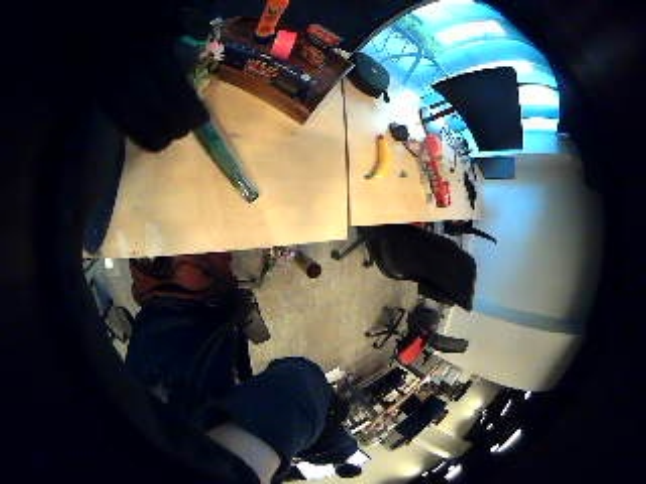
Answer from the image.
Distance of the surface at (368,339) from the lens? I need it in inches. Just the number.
66.2
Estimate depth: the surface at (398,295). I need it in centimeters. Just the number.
191.1
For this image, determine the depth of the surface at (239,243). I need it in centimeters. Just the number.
29.3
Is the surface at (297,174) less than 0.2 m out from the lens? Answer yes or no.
no
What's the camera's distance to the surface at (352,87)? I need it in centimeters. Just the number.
41.2
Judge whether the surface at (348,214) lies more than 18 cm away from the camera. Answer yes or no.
yes
